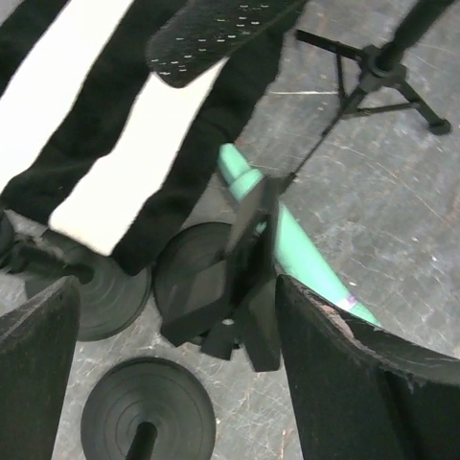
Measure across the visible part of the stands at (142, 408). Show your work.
Actual size ≈ 10.7 cm
Edge pixels: (83, 408), (213, 408)
Apparent size = 213 − 83 = 130 px
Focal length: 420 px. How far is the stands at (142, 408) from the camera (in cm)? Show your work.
Distance = focal length × actual size / apparent size = 420 × 10.7 / 130 = 34.6 cm
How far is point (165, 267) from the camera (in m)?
0.36
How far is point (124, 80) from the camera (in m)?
0.38
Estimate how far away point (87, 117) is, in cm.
37.7
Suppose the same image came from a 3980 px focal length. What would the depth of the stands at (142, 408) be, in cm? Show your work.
Distance = focal length × actual size / apparent size = 3980 × 10.7 / 130 = 327.6 cm
